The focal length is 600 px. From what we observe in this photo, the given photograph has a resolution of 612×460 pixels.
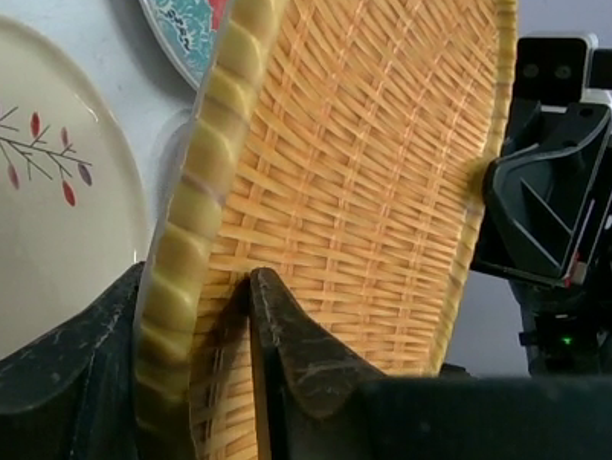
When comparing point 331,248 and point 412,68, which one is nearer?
point 331,248

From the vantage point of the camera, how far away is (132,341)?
11.1 cm

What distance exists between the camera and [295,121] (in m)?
0.155

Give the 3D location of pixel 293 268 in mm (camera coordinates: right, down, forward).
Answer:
(-4, 11, 171)

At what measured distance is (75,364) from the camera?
8.2cm

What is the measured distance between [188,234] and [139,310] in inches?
0.67

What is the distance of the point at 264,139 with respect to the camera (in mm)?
142

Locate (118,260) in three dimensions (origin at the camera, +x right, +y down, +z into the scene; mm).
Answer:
(-111, 18, 345)

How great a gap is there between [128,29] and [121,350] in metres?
0.382

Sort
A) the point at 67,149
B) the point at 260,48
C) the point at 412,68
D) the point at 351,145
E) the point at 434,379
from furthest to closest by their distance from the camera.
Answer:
the point at 67,149, the point at 412,68, the point at 351,145, the point at 260,48, the point at 434,379

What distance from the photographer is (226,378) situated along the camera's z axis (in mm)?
137

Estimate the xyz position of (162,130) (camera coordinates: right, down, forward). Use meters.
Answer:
(-0.111, -0.077, 0.451)

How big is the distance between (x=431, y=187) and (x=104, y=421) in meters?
0.186

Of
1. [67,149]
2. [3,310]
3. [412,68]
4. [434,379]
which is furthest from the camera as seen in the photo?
[67,149]

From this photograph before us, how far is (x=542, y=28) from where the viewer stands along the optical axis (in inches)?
26.82

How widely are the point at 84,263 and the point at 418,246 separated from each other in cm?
18.0

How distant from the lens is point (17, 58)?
0.288m

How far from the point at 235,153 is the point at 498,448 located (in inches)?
3.37

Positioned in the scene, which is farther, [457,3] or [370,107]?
[457,3]

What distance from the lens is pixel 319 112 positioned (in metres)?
0.168

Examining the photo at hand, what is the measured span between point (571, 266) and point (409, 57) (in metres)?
0.165

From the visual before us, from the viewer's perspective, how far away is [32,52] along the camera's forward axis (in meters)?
0.297

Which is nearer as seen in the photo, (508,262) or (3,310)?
(3,310)
